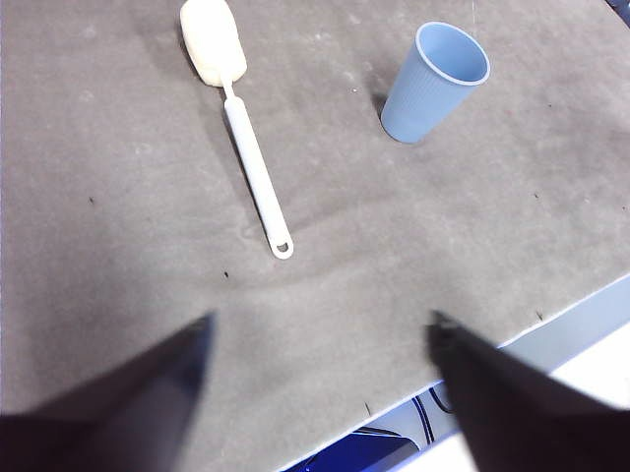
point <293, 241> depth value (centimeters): 40.5
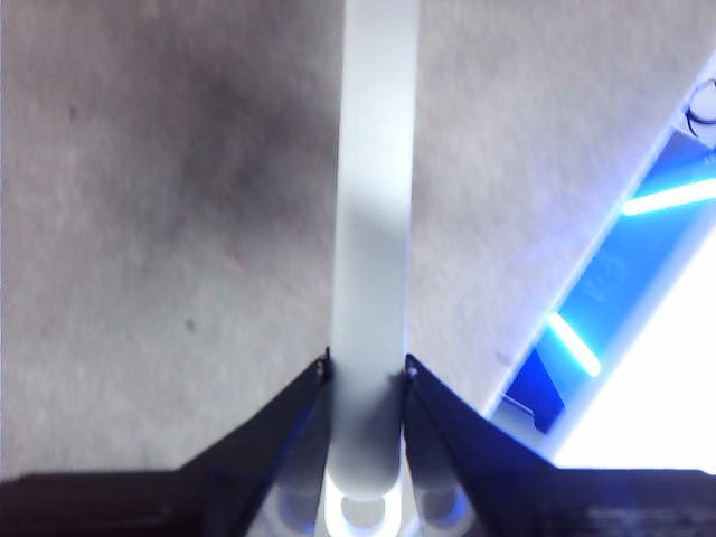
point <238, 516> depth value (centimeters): 6.5
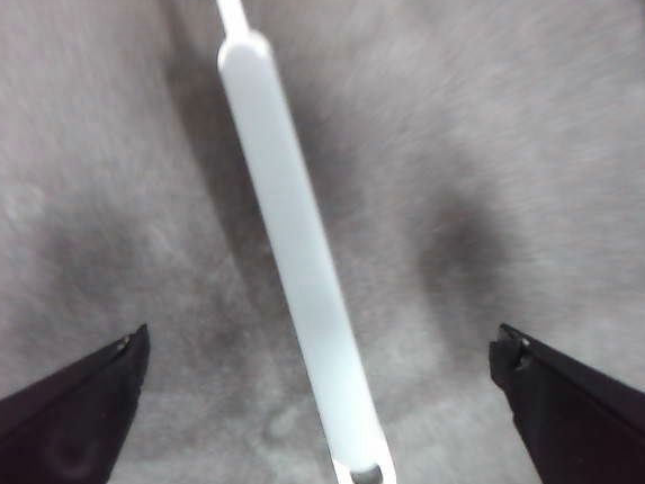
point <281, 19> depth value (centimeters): 21.1
